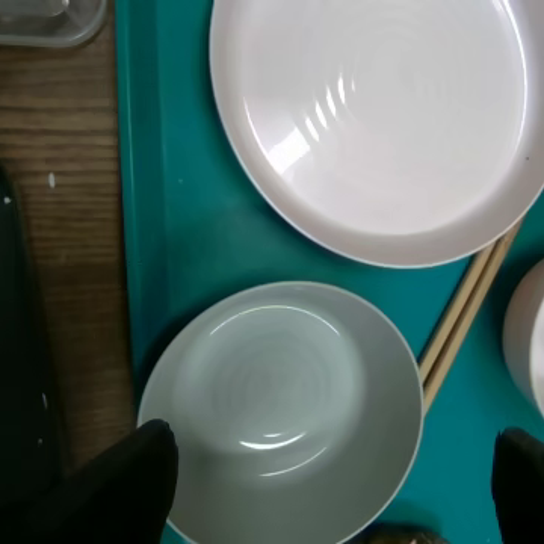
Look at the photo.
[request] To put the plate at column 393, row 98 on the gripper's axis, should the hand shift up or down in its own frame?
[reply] up
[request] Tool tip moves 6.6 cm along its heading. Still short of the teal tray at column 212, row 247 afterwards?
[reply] Yep.
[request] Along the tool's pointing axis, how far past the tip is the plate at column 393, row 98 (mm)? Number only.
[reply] 189
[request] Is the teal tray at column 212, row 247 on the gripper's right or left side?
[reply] left
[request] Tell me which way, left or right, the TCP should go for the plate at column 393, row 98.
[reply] right
